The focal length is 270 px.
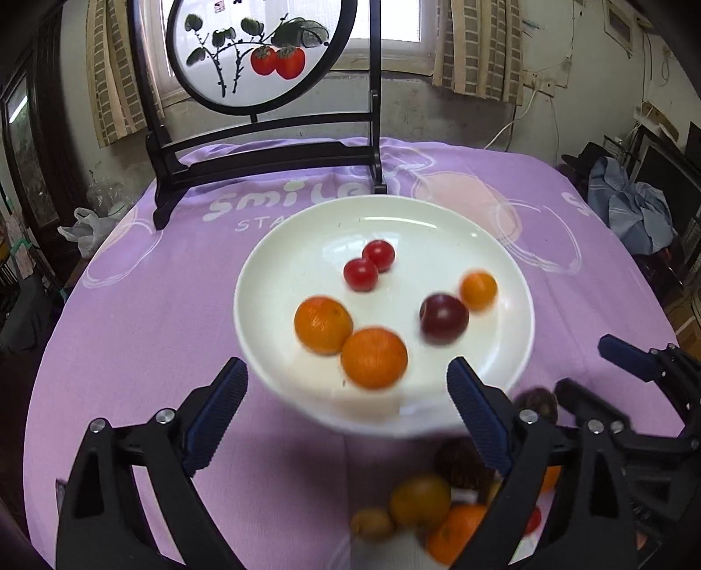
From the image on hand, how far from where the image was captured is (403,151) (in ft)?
1.44

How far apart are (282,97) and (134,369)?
1.165ft

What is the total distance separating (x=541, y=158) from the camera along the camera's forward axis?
88.3cm

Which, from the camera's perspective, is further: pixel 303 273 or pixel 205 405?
pixel 303 273

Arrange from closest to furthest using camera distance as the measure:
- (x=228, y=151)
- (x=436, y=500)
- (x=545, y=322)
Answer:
1. (x=436, y=500)
2. (x=545, y=322)
3. (x=228, y=151)

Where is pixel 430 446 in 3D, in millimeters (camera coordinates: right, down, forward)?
(59, 109, 157)

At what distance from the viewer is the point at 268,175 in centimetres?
39.9

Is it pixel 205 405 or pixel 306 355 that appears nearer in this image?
pixel 205 405

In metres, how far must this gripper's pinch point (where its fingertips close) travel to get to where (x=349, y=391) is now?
0.06

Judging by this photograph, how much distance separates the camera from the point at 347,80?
73.4 cm

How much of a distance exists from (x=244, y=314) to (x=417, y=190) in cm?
29.0

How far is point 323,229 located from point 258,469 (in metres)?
0.24

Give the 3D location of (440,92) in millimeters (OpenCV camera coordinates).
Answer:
(345, -718, 751)

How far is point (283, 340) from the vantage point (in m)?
0.21

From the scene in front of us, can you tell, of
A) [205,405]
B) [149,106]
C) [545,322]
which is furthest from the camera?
[149,106]

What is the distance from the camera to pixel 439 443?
0.16 m

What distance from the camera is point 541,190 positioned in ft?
1.19

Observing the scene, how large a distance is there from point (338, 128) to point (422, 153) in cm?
59.3

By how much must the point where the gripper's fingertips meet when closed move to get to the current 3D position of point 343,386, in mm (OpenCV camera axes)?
(-2, 35, 52)

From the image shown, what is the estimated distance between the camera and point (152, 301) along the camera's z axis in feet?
0.79

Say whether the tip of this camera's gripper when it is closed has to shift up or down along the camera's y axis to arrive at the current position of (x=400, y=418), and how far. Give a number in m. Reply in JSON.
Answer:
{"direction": "down", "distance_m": 0.049}

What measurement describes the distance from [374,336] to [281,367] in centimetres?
7.0

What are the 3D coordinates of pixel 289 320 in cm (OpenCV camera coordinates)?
(-4.8, 2.7, 22.4)

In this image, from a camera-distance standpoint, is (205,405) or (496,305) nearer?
(205,405)

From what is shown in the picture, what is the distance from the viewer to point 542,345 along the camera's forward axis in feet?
0.66

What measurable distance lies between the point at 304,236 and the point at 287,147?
0.18 m

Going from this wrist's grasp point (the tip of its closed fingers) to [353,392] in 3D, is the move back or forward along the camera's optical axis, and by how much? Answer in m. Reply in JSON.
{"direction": "forward", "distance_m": 0.050}
